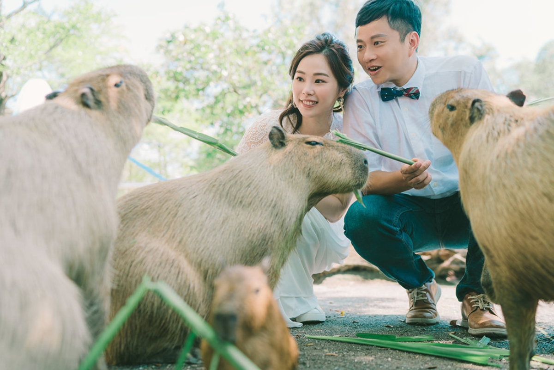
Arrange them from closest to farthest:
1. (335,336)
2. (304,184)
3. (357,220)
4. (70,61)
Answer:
(304,184) < (335,336) < (357,220) < (70,61)

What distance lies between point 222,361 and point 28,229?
2.47ft

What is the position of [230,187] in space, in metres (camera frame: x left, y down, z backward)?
(0.23, 0.01, -2.22)

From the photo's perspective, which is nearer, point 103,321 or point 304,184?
point 103,321

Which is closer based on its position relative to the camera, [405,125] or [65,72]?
[405,125]

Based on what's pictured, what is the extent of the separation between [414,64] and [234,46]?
891 cm

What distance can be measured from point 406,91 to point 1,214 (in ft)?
10.0

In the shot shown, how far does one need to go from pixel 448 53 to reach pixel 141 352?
26.3 meters

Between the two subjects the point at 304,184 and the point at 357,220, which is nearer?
the point at 304,184

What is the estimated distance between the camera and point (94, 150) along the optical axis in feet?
5.35

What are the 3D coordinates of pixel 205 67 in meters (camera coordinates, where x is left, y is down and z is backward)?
(1.89, -3.10, -11.80)

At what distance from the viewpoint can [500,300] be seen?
192 cm

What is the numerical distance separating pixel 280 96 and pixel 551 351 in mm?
10292

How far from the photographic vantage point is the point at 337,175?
246cm

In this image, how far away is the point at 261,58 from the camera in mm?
12227

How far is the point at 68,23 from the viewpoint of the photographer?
14523mm

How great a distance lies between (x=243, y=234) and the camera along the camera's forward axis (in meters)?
2.12

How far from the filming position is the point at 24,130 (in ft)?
4.98

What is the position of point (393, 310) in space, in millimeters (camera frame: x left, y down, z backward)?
(-1250, 1339, -4770)

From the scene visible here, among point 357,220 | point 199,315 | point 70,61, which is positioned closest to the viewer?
point 199,315

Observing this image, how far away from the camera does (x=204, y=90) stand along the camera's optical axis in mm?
12016

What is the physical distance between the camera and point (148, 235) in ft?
6.76

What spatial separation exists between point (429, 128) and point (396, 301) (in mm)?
2939
